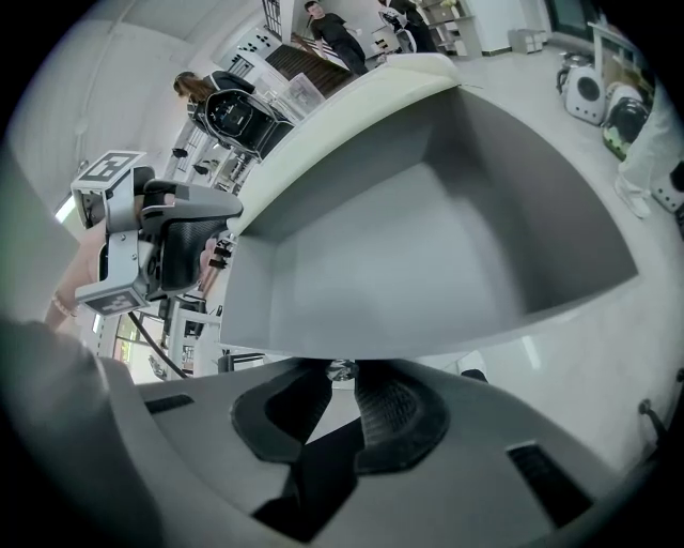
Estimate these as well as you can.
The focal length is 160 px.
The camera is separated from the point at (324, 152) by 4 inches.
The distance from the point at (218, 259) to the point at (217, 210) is 159 inches.
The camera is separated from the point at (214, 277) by 140 inches.
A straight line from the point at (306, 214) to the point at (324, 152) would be 3 inches long.
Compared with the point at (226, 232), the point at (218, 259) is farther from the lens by 116 inches.
